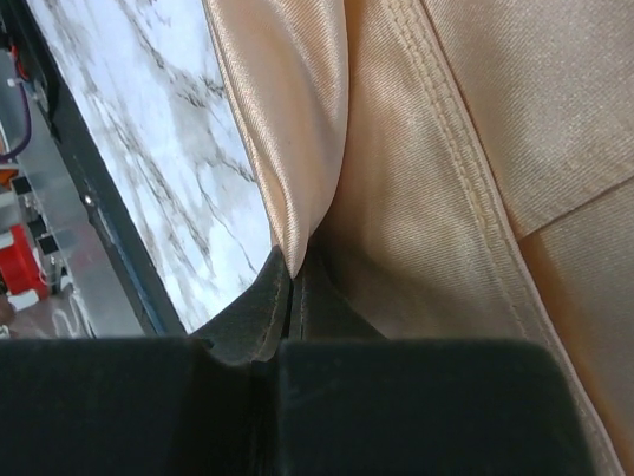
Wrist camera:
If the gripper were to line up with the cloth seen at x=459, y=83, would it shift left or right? Right, I think.
